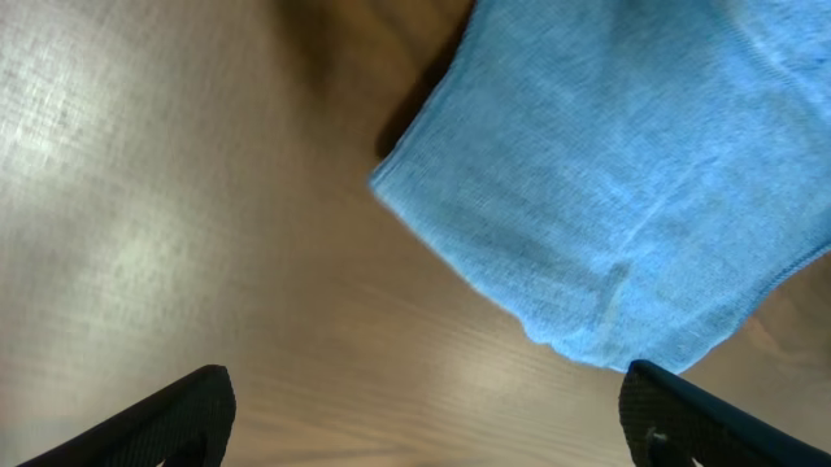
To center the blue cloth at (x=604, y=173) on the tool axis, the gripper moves 0.085 m to the right and 0.013 m up.
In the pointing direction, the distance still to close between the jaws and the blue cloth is 0.114 m.
